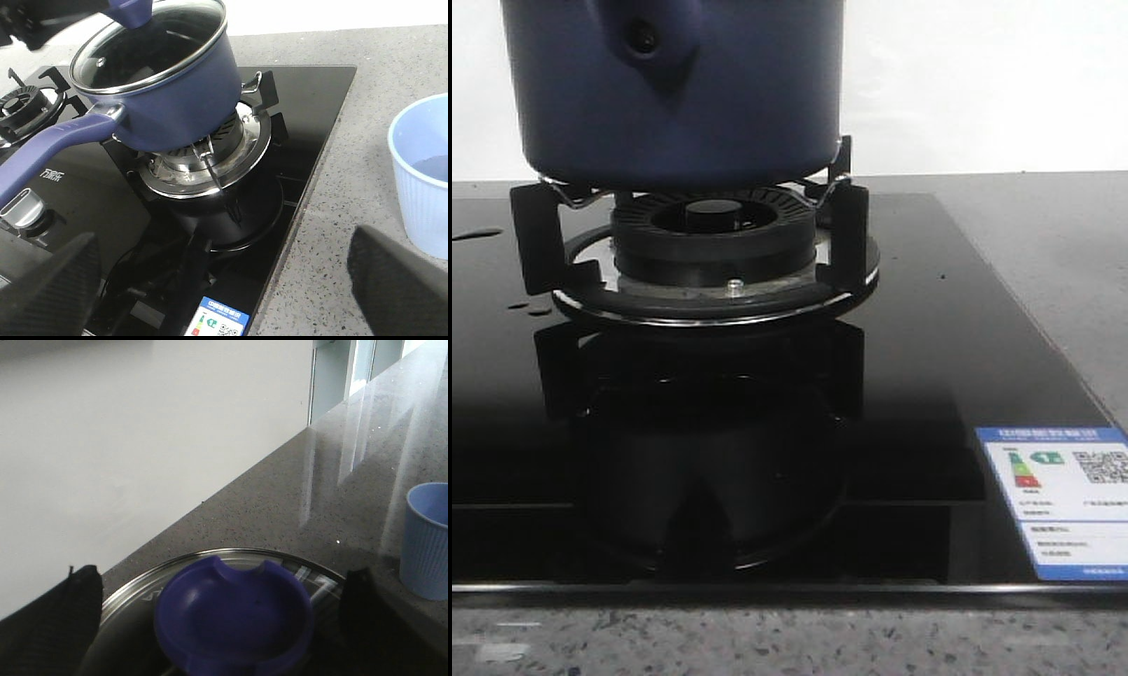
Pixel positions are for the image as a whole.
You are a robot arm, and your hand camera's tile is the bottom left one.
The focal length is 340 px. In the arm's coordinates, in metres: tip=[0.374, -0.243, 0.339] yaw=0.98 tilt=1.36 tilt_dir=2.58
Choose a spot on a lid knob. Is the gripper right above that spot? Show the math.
Lid knob: at (234, 616)
Where the gripper would land: (231, 646)
Gap right in the picture: about 0.002 m
Gap up in the picture: about 0.013 m
Picture right, in the arm's axes = (cos(yaw), sin(yaw)) = (cos(0.98), sin(0.98)) = (0.557, 0.830)
Picture up, in the arm's axes = (-sin(yaw), cos(yaw)) = (-0.830, 0.557)
Move = gap right * picture right + gap up * picture up = 0.002 * (0.557, 0.830) + 0.013 * (-0.830, 0.557) = (-0.010, 0.009) m
Goal = tip + move = (0.374, -0.243) + (-0.010, 0.009) = (0.364, -0.234) m
Distance to move = sqrt((-0.010)^2 + 0.009^2) = 0.013 m
Lined up (within 0.02 m)? 0.013 < 0.02, so yes
